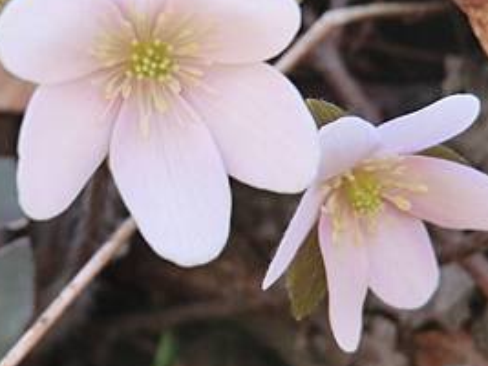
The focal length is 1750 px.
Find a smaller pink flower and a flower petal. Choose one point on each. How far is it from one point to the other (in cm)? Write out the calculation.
Smaller pink flower: pixel (390, 209), depth ≈ 12.8 cm
Flower petal: pixel (172, 182), depth ≈ 12.1 cm
Difference in the image plane ≈ 1.6 cm
Depth difference = 12.8 − 12.1 = 0.7 cm
Distance = √(difference in the image plane² + depth difference²) = √(1.6² + 0.7²) = 1.7 cm
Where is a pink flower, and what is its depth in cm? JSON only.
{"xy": [158, 81], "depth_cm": 12.6}
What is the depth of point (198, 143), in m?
0.123
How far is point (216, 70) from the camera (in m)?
0.124
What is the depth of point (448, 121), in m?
0.119
